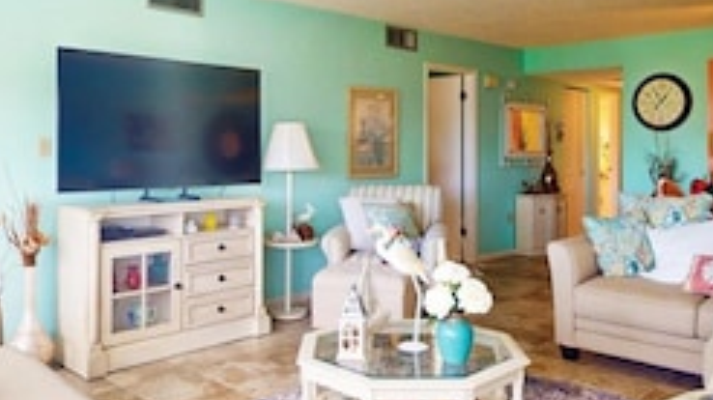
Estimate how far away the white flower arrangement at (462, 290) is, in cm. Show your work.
Edges: (423, 293), (493, 293)
Real span: about 25.6 cm
Span in pixels = 493 - 423 = 70 px
Focal length: about 700 px
Depth = focal length * real span / span in pixels = 700 * 25.6 / 70 = 256.0 cm
